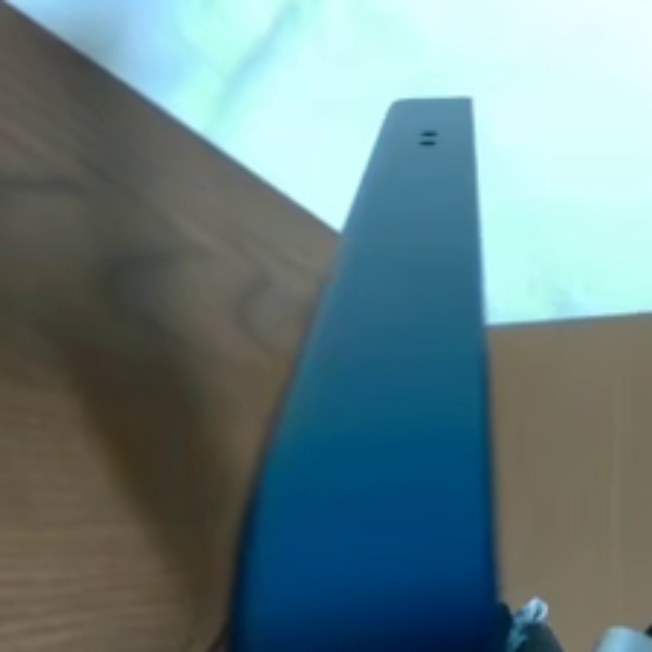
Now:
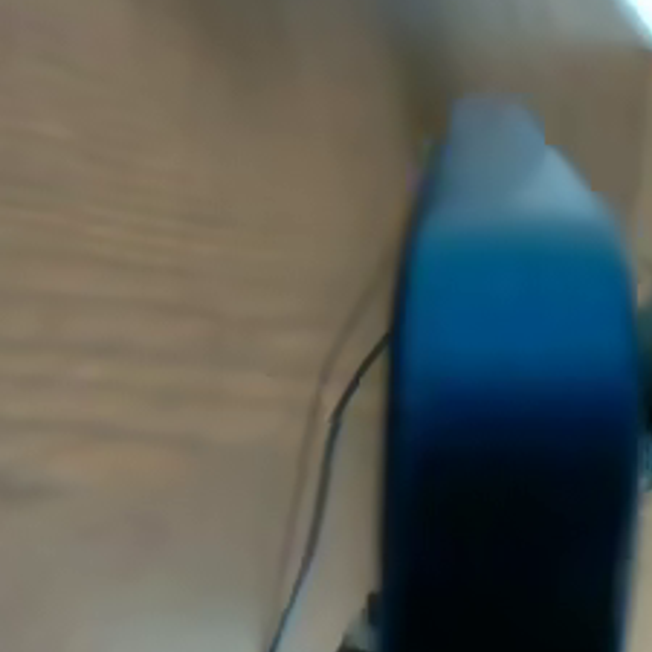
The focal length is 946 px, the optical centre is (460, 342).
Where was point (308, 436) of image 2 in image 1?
out of view
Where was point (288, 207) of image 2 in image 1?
[83, 582]
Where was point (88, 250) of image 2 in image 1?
out of view
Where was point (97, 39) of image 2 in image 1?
out of view
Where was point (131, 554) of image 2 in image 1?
out of view
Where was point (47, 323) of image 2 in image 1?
out of view
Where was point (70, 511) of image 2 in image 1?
out of view
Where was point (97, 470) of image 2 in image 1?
out of view
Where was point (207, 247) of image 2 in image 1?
out of view
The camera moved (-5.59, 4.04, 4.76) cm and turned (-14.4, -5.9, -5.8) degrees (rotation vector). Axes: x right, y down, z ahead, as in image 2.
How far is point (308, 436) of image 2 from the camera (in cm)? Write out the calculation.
In image 1: out of view, so can't triangulate
Depth by eye ≈ 44.4 cm
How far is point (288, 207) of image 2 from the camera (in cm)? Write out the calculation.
In image 1: (83, 582)
Lens distortion: small
Corrected for the turn = (83, 582) rotated by (14.4, 5.9, 5.8) degrees = (191, 304)
Parallax in x = 191 - 288 = -97 px
Pixels from centre = 191 - 460 = -269 px
Depth = (focal length · move right - pixels from centre · move ahead) / parallax = (946 · (-5.59) - (-269) · 4.76) / (-97) = (-5288.14 - (-1280.44)) / (-97) = -4007.7 / (-97) = 41.3 cm
